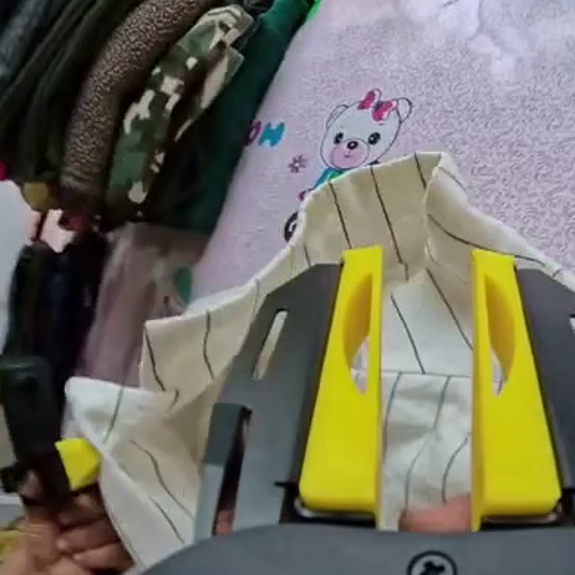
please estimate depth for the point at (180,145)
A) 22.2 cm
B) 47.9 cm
B
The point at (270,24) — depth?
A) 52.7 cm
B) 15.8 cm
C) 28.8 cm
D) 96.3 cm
A
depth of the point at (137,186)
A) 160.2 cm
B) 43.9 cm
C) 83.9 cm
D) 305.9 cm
B
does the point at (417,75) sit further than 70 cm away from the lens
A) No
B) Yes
A
